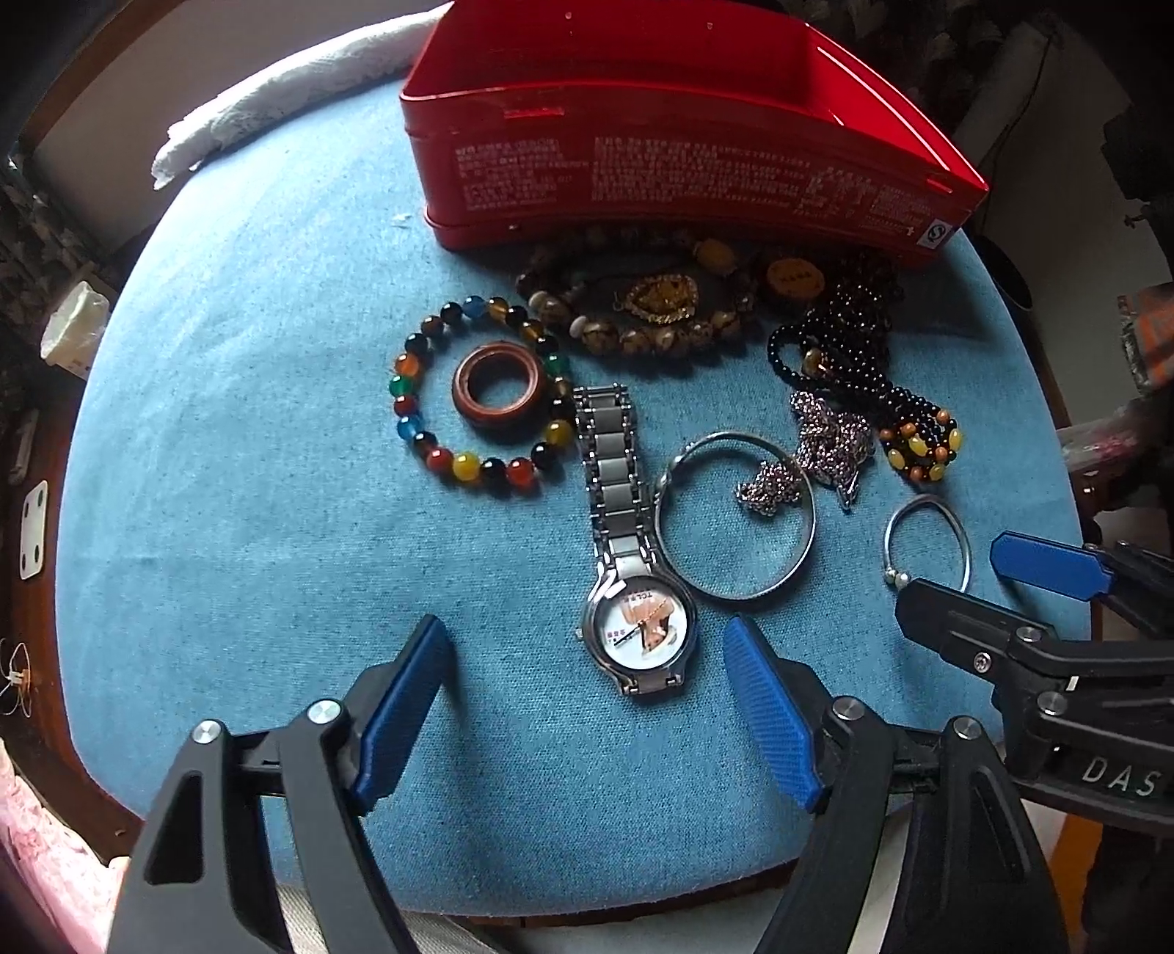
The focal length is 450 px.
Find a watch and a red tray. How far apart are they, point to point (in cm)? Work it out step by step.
Watch: at (637, 627), depth ≈ 11.1 cm
Red tray: at (548, 114), depth ≈ 9.7 cm
Offset across the image ≈ 14.9 cm
Depth offset = 11.1 - 9.7 = 1.4 cm
Distance = √(offset across the image² + depth offset²) = √(14.9² + 1.4²) = 15.0 cm
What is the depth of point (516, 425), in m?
0.133
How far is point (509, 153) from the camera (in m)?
0.110
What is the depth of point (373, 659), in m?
0.114
